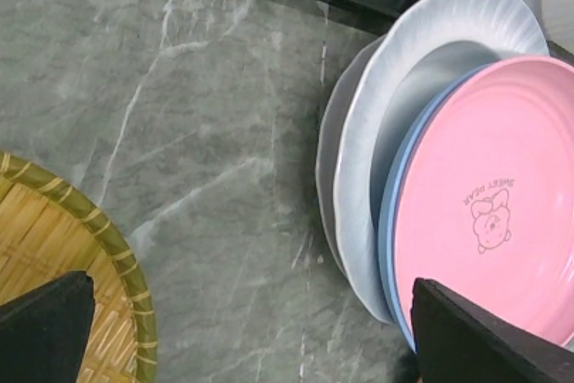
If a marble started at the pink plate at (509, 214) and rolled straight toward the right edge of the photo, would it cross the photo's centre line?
no

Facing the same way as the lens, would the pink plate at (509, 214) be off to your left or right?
right

